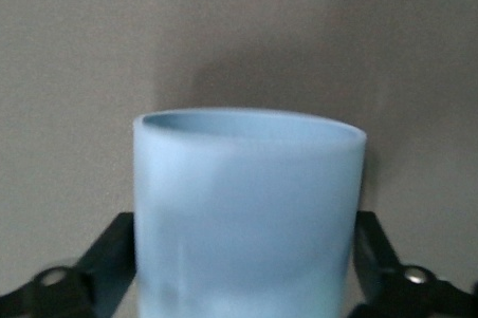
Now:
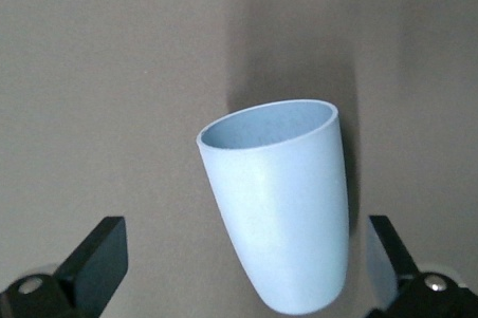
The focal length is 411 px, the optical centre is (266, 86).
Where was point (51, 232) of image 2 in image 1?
out of view
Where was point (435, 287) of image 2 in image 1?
on the gripper
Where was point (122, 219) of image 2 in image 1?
on the gripper
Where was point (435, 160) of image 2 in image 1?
[433, 209]
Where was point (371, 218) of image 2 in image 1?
on the gripper
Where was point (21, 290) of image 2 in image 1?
on the gripper
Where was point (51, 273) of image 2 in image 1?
on the gripper
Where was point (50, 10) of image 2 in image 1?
out of view
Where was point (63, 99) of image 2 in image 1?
out of view
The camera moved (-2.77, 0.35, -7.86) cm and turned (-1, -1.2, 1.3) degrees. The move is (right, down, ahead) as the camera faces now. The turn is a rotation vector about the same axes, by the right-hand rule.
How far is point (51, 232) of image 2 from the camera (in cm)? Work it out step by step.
Same point in image 1: out of view, so can't triangulate
Depth by eye ≈ 28.0 cm
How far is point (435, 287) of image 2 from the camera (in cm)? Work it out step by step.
Same point in image 1: it moves with the camera, so can't triangulate
Depth by eye ≈ 10.1 cm
